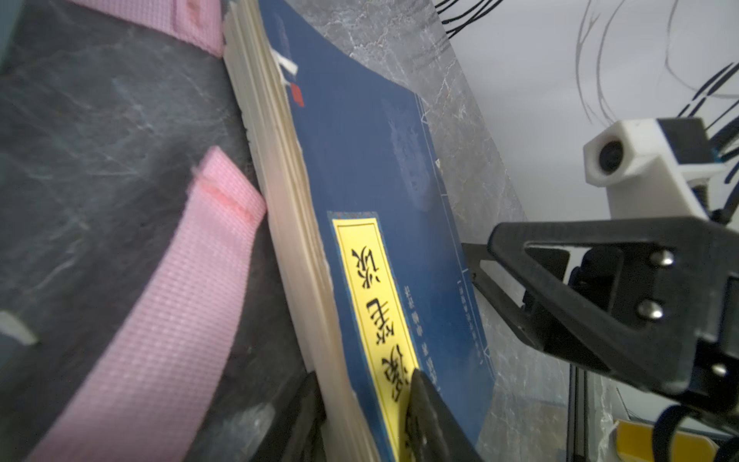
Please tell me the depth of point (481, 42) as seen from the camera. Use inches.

About 11.9 in.

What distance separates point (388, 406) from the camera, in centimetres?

About 8.6 cm.

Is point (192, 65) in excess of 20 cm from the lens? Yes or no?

No.

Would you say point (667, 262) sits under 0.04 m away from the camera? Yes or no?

No.

